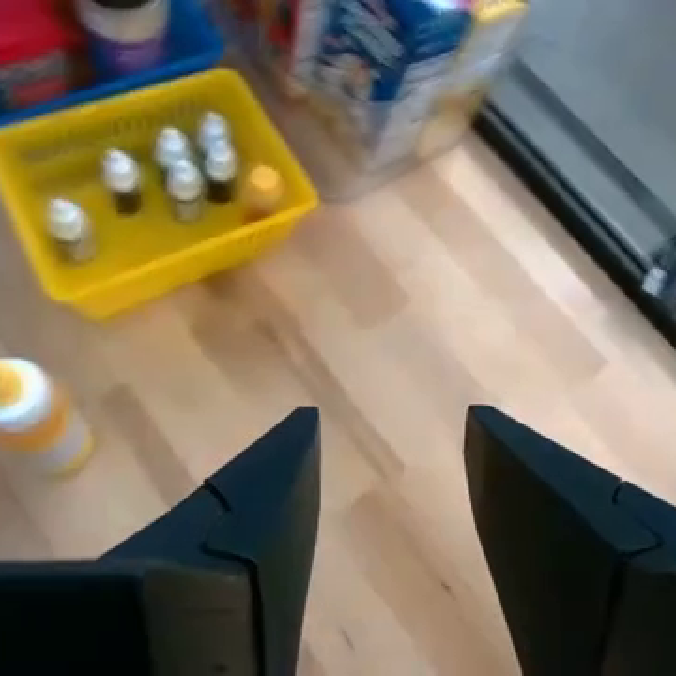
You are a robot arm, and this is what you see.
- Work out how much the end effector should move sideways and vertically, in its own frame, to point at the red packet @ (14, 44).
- Move 0.186m to the left and 0.087m up.
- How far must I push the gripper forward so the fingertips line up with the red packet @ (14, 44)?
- The red packet @ (14, 44): 0.254m.
